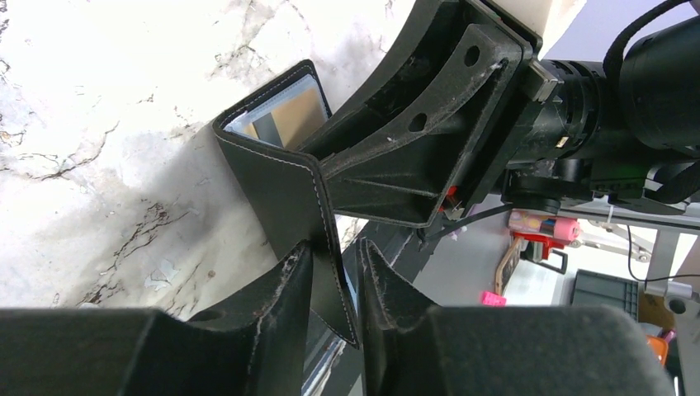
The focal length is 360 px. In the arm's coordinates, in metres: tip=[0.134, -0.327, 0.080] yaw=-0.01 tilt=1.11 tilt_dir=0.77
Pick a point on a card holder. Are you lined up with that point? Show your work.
Card holder: pixel (263, 127)
Going straight down, the gripper lands at: (276, 234)
Gap right in the image ≈ 0.018 m, after correcting for the viewing angle (in raw pixels, the point is left of the landing spot)
Gap up in the image ≈ 0.049 m
Image right, in the arm's axes = (cos(yaw), sin(yaw)) = (cos(-0.01), sin(-0.01)) = (1.000, -0.010)
Image up, in the arm's axes = (-sin(yaw), cos(yaw)) = (0.010, 1.000)
Move = gap right × image right + gap up × image up = 0.018 × (1.000, -0.010) + 0.049 × (0.010, 1.000) = (0.018, 0.049) m
New position = tip + move = (0.134, -0.327) + (0.018, 0.049) = (0.152, -0.278) m
Distance to move = √(0.018² + 0.049²) = 0.052 m
Lined up (within 0.02 m)? 0.052 ≥ 0.02, so no
